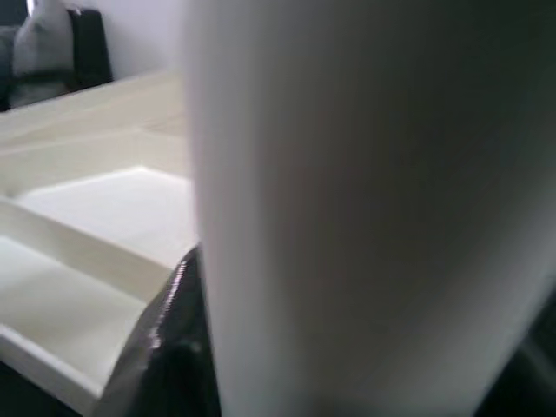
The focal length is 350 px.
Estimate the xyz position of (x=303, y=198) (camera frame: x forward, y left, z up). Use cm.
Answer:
(5.0, -0.4, 0.1)

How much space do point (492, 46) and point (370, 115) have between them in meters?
0.015

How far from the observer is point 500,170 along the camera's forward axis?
0.047 m

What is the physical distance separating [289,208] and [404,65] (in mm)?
24

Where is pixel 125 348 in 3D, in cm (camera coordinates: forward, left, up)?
(6.0, 2.6, -2.5)

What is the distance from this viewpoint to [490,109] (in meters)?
0.043

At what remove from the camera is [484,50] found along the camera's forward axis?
0.040 m

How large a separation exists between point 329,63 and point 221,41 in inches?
0.52

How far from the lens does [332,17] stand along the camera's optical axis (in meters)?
0.040

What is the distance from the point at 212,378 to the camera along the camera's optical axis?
0.198 feet

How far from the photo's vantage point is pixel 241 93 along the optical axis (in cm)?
4.3

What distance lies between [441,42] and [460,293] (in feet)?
0.124

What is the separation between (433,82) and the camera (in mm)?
42

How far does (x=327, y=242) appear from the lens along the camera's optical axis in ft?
0.172

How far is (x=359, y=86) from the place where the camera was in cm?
4.3

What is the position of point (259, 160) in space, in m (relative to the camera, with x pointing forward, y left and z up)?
(0.050, 0.003, 0.006)
